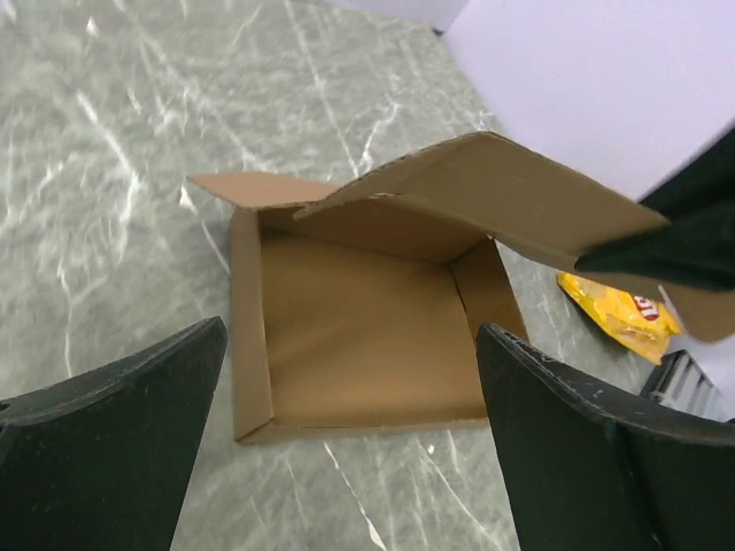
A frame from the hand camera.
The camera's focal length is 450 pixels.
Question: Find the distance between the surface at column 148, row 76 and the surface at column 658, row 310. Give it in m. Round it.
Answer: approximately 0.69 m

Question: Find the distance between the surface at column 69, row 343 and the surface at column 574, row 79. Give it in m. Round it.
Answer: approximately 0.78 m

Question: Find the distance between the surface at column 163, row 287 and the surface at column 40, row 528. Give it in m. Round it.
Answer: approximately 0.28 m

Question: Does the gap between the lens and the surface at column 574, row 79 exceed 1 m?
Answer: no

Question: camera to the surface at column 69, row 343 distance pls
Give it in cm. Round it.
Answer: approximately 28 cm

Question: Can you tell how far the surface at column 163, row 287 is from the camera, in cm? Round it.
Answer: approximately 33 cm

